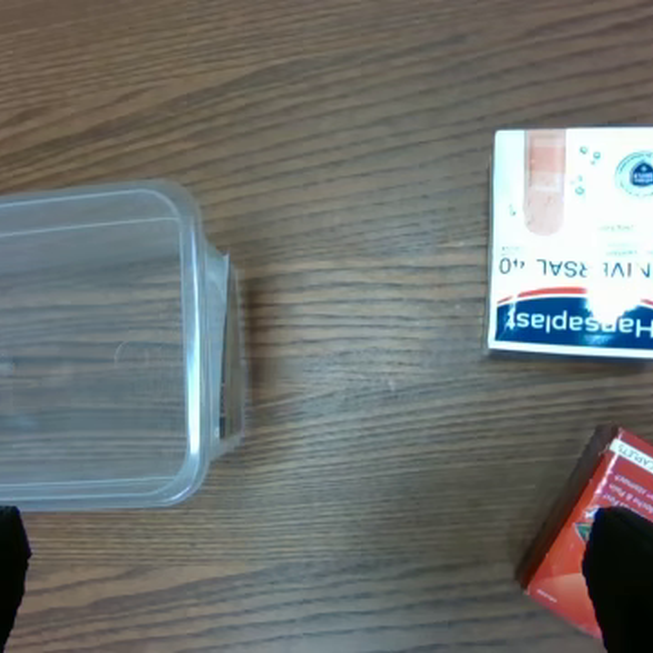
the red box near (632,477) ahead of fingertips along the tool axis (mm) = 136
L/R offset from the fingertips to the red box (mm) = 147 right
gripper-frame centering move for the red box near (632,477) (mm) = 147 right, then 98 down
